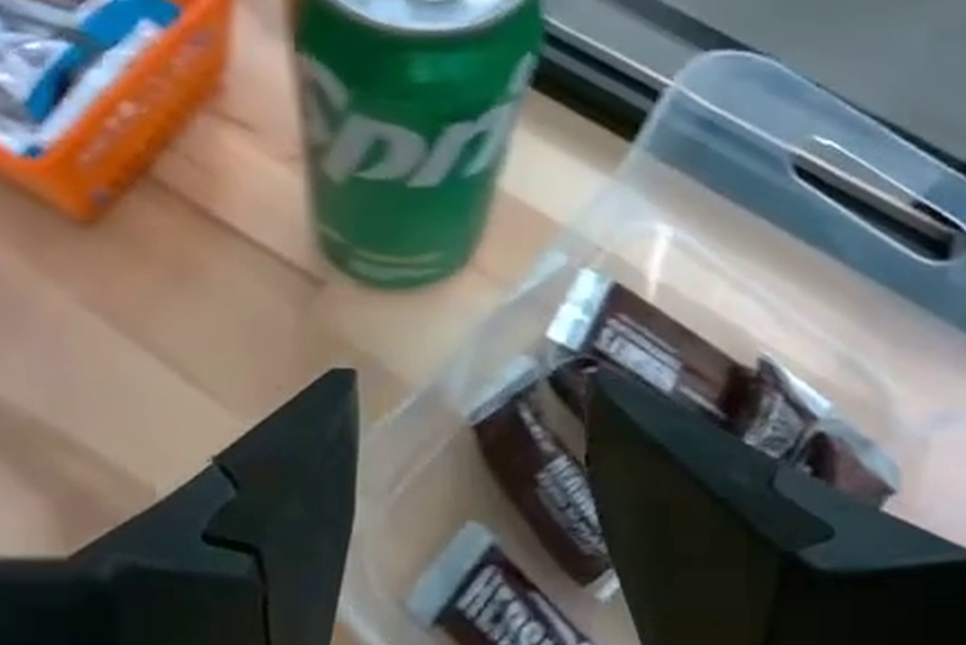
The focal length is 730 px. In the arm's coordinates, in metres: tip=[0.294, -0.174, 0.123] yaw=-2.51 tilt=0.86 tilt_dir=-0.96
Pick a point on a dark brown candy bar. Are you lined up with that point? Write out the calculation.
Dark brown candy bar: pixel (536, 469)
Going straight down, the gripper lands at: (446, 550)
Gap right in the image ≈ 0.026 m
Gap up in the image ≈ 0.020 m
Image right, in the arm's axes = (cos(yaw), sin(yaw)) = (cos(-2.51), sin(-2.51)) = (-0.807, -0.590)
Image up, in the arm's axes = (-sin(yaw), cos(yaw)) = (0.590, -0.807)
Move = gap right × image right + gap up × image up = 0.026 × (-0.807, -0.590) + 0.020 × (0.590, -0.807) = (-0.009, -0.031) m
Target = tip + move = (0.294, -0.174) + (-0.009, -0.031) = (0.285, -0.205) m
Distance to move = √((-0.009)² + (-0.031)²) = 0.032 m
Lined up (within 0.02 m)? 0.032 ≥ 0.02, so no
